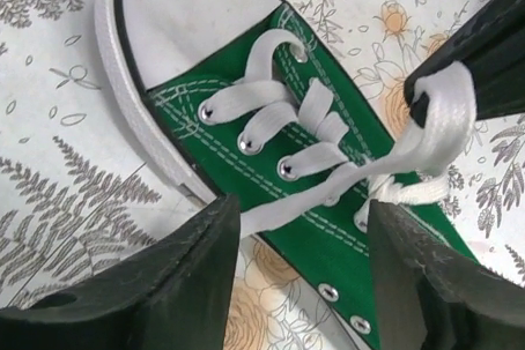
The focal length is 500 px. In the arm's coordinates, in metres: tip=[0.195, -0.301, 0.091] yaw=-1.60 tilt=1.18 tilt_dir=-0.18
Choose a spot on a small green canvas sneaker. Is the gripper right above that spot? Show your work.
Small green canvas sneaker: pixel (258, 127)
Where the gripper would land: (275, 224)
Offset right in the image ≈ -0.008 m
Offset up in the image ≈ 0.034 m
Image right, in the arm's axes = (cos(yaw), sin(yaw)) = (cos(-1.60), sin(-1.60)) = (-0.029, -1.000)
Image up, in the arm's axes = (-sin(yaw), cos(yaw)) = (1.000, -0.029)
Move = offset right · image right + offset up · image up = -0.008 · (-0.029, -1.000) + 0.034 · (1.000, -0.029) = (0.034, 0.007) m
Target = tip + move = (0.195, -0.301) + (0.034, 0.007) = (0.229, -0.294) m
Distance to move = √(0.034² + 0.007²) = 0.035 m
Lined up (within 0.02 m)? 0.035 ≥ 0.02, so no
